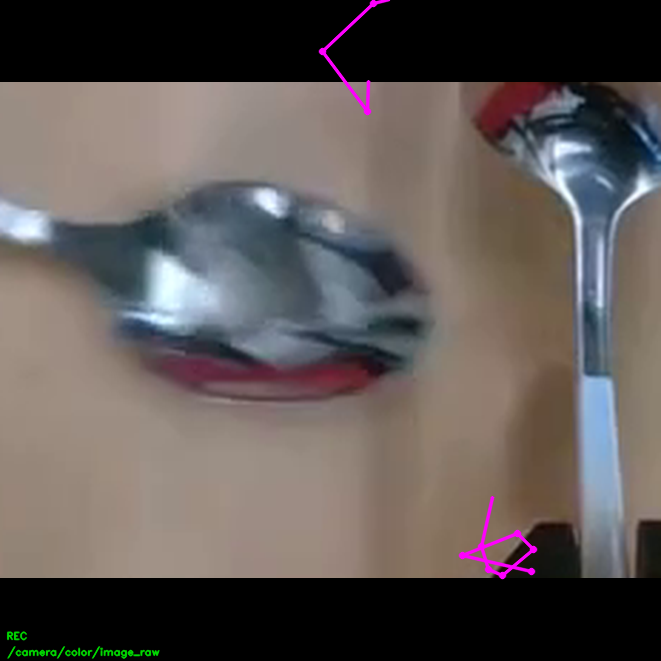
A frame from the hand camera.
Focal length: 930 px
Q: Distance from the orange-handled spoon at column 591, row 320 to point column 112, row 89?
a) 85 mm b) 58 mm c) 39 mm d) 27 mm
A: a)
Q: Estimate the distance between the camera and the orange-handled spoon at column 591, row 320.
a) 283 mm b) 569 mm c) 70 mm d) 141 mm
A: d)
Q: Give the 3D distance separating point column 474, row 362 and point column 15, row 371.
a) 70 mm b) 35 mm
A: a)
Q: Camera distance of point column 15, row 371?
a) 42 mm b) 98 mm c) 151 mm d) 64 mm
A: c)
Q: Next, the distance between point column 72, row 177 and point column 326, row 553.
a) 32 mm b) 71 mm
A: b)
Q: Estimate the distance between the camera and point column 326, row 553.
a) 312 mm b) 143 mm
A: b)
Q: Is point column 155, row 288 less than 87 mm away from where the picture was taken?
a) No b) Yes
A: a)
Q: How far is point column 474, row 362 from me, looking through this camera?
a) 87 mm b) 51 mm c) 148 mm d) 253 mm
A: c)
